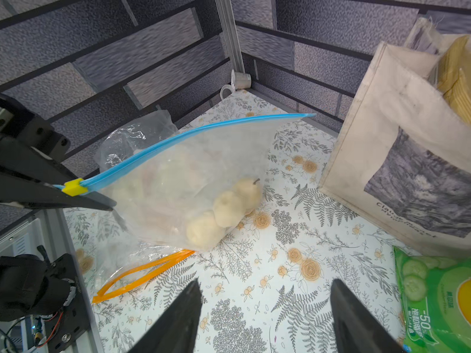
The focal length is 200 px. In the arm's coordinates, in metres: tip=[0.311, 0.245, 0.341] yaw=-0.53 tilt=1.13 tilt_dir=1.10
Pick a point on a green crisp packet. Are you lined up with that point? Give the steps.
Green crisp packet: pixel (466, 305)
Spot straight below the gripper: (286, 328)
Gap right in the image: about 0.247 m
Gap up in the image: about 0.018 m
Image right, in the arm's axes = (cos(yaw), sin(yaw)) = (cos(-0.53), sin(-0.53)) = (0.863, -0.506)
Image up, in the arm's axes = (-sin(yaw), cos(yaw)) = (0.506, 0.863)
Move = gap right * image right + gap up * image up = 0.247 * (0.863, -0.506) + 0.018 * (0.506, 0.863) = (0.222, -0.109) m
Target = tip + move = (0.311, 0.245) + (0.222, -0.109) = (0.533, 0.136) m
Length of the move = sqrt(0.222^2 + (-0.109)^2) = 0.247 m
Lined up (within 0.02 m)? 0.247 >= 0.02, so no
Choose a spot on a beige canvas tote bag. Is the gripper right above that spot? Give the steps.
Beige canvas tote bag: pixel (406, 146)
Spot straight below the gripper: (286, 328)
Gap right in the image: about 0.190 m
Gap up in the image: about 0.189 m
Image right, in the arm's axes = (cos(yaw), sin(yaw)) = (cos(-0.53), sin(-0.53)) = (0.863, -0.506)
Image up, in the arm's axes = (-sin(yaw), cos(yaw)) = (0.506, 0.863)
Move = gap right * image right + gap up * image up = 0.190 * (0.863, -0.506) + 0.189 * (0.506, 0.863) = (0.260, 0.067) m
Target = tip + move = (0.311, 0.245) + (0.260, 0.067) = (0.571, 0.312) m
Length of the move = sqrt(0.260^2 + 0.067^2) = 0.268 m
Lined up (within 0.02 m)? 0.268 >= 0.02, so no
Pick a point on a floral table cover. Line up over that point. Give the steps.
Floral table cover: pixel (283, 244)
Spot straight below the gripper: (286, 328)
Gap right in the image: about 0.004 m
Gap up in the image: about 0.142 m
Image right, in the arm's axes = (cos(yaw), sin(yaw)) = (cos(-0.53), sin(-0.53)) = (0.863, -0.506)
Image up, in the arm's axes = (-sin(yaw), cos(yaw)) = (0.506, 0.863)
Move = gap right * image right + gap up * image up = 0.004 * (0.863, -0.506) + 0.142 * (0.506, 0.863) = (0.075, 0.121) m
Target = tip + move = (0.311, 0.245) + (0.075, 0.121) = (0.386, 0.366) m
Length of the move = sqrt(0.075^2 + 0.121^2) = 0.142 m
Already lined up (within 0.02 m)? 0.142 >= 0.02, so no
